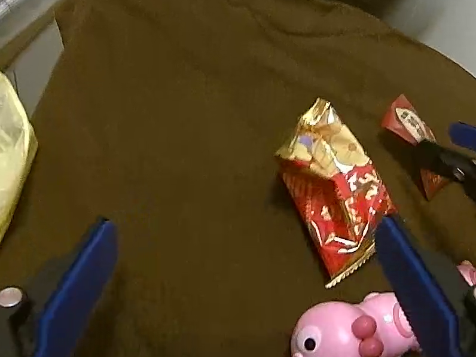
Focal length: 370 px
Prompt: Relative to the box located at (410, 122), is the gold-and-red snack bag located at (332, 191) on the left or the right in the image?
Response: left

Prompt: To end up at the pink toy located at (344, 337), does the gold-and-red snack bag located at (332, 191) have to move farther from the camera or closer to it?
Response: closer

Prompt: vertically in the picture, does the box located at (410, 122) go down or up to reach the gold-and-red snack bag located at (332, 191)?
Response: down

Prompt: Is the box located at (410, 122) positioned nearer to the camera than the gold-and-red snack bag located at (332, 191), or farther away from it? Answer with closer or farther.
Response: farther

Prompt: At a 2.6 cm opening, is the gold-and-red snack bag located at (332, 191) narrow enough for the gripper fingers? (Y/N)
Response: N

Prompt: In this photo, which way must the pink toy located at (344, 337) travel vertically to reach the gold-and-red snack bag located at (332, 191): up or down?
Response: up

